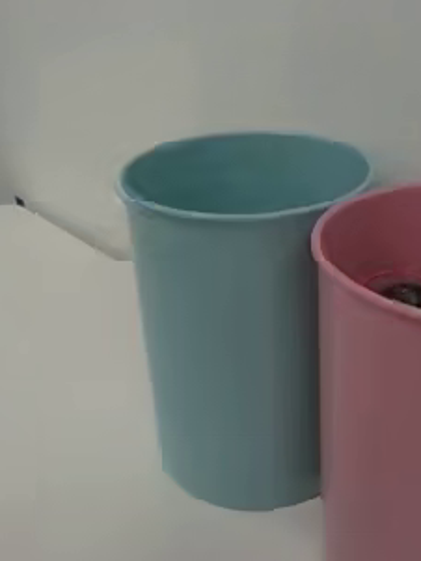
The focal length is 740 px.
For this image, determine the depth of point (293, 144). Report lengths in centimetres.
52.3 centimetres.
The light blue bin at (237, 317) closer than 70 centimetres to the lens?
yes
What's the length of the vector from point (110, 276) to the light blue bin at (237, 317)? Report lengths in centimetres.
Roughly 41.9 centimetres.
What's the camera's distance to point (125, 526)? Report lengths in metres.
I'd estimate 0.499 metres.
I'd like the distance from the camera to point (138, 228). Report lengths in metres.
About 0.439 metres.
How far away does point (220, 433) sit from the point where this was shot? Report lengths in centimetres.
About 47.8 centimetres.
